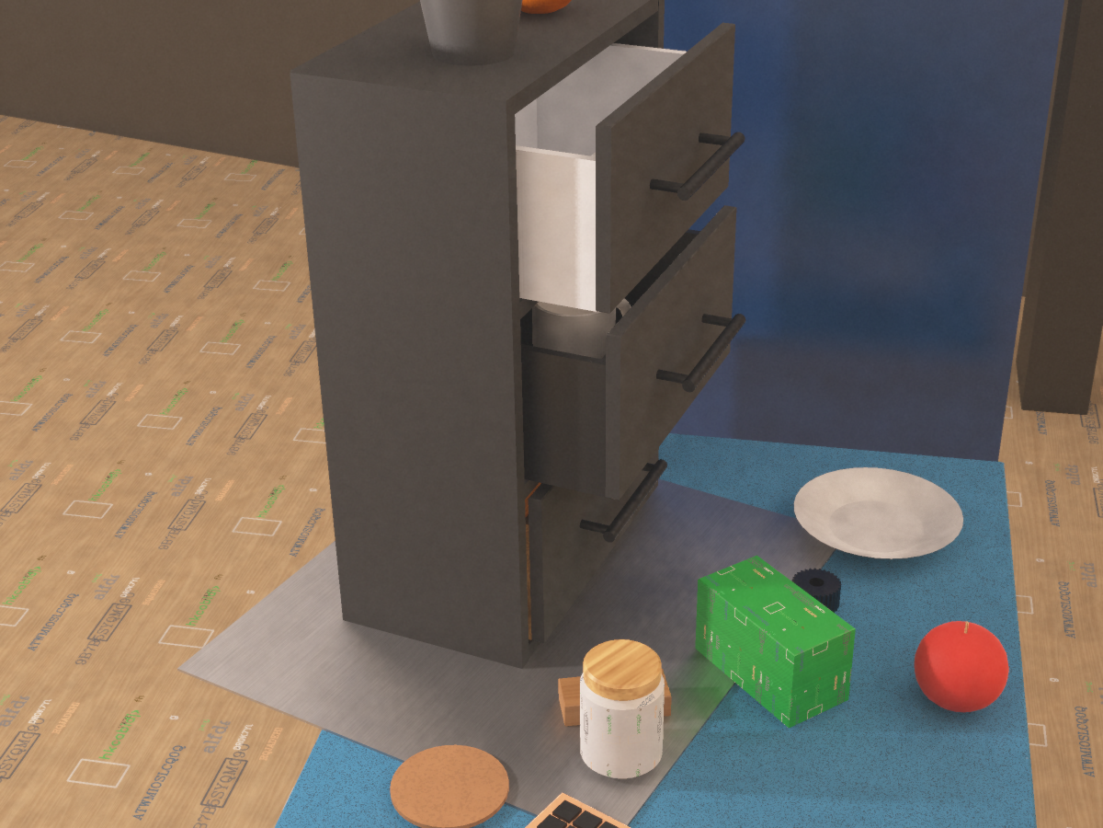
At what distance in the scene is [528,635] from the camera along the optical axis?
138.6 centimetres

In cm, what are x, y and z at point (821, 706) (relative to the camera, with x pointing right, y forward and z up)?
(22.1, 131.5, -24.0)

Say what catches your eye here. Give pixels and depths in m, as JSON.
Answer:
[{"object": "jar", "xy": [621, 708], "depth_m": 1.214}, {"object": "coaster", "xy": [449, 787], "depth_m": 1.243}]

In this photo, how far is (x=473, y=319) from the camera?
1226mm

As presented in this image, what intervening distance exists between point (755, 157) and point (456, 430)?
591 millimetres

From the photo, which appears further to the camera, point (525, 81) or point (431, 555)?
point (431, 555)

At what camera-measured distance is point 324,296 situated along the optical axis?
4.187 ft

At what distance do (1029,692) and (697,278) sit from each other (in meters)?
1.726

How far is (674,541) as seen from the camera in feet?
5.057

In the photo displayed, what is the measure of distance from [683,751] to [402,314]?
1.358ft

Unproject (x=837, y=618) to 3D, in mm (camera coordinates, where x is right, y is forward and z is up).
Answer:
(234, 1307, -167)

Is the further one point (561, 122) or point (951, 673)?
point (561, 122)

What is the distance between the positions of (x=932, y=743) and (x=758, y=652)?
0.155 meters

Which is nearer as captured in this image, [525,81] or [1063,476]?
[525,81]

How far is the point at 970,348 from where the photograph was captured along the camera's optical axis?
1768mm

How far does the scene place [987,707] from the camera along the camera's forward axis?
1327 millimetres

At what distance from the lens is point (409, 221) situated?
3.964 feet

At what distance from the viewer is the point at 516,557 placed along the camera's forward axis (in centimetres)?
132.0
